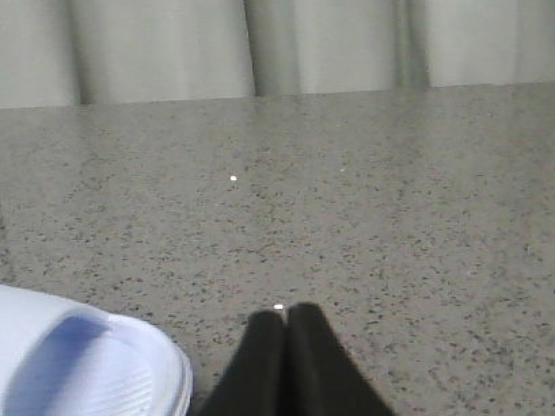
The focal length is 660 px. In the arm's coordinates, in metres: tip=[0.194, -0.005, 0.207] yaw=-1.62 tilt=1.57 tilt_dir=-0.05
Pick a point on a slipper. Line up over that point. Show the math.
Slipper: at (3, 400)
Where the gripper would land: below the image
Error right in the image ≈ -0.085 m
Error up in the image ≈ 0.058 m
Image right, in the arm's axes = (cos(yaw), sin(yaw)) = (cos(-1.62), sin(-1.62)) = (-0.049, -0.999)
Image up, in the arm's axes = (-sin(yaw), cos(yaw)) = (0.999, -0.049)
Move = error right × image right + error up × image up = -0.085 × (-0.049, -0.999) + 0.058 × (0.999, -0.049) = (0.062, 0.082) m
Goal = tip + move = (0.194, -0.005) + (0.062, 0.082) = (0.256, 0.077) m
Distance to move = √(0.062² + 0.082²) = 0.103 m
Lined up before moving (within 0.02 m)? 0.103 ≥ 0.02, so no
